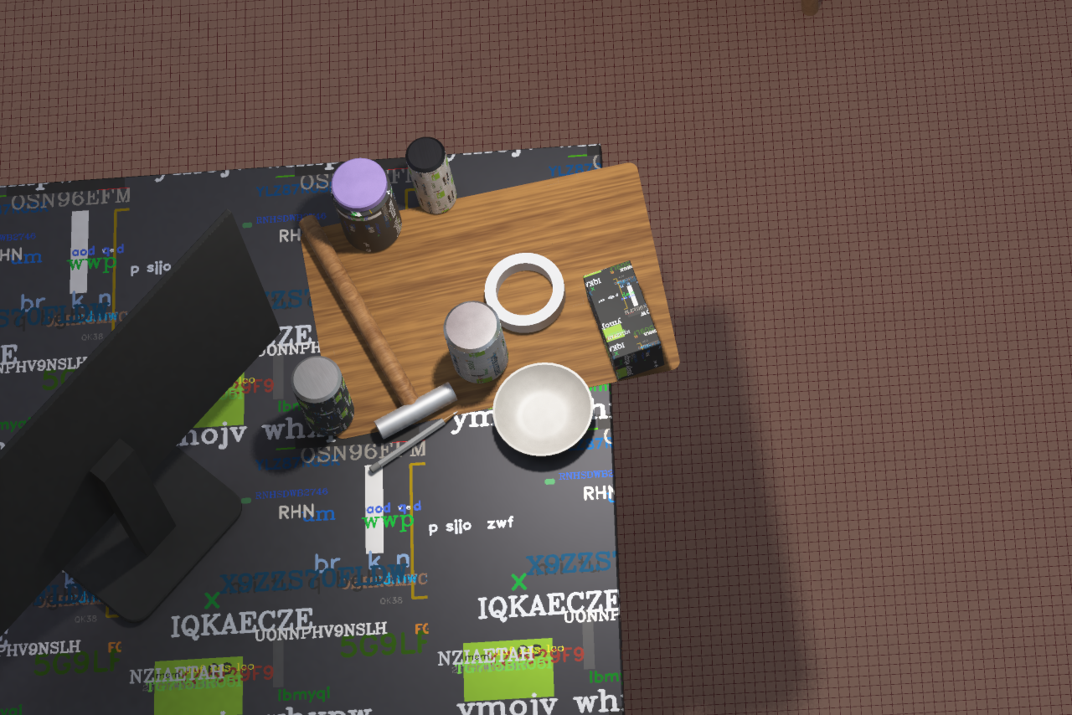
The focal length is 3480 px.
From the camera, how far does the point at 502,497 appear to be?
14.803 ft

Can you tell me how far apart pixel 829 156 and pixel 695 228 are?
0.245 m

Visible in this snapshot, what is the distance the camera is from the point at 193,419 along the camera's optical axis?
4.440m

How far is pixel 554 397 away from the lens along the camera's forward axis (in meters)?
4.555

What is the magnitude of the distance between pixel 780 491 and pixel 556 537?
0.913 meters

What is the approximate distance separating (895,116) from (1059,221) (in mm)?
317

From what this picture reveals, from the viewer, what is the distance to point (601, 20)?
18.628ft

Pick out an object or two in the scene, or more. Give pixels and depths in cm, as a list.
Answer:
- pencil [410,443]: 454.4 cm
- monitor [121,436]: 429.7 cm

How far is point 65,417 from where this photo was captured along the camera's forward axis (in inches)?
162.94

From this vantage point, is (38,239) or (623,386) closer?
(38,239)

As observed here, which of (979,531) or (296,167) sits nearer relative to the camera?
(296,167)

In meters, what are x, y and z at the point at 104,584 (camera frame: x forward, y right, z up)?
(4.508, -0.560, -0.295)

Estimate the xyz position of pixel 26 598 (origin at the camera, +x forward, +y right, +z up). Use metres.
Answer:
(4.358, -0.639, -0.302)

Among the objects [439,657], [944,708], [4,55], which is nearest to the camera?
[439,657]

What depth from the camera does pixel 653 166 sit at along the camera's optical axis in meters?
5.565

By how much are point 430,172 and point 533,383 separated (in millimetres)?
308

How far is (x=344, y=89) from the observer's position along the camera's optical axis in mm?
5675

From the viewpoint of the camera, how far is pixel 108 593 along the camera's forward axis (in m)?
4.503
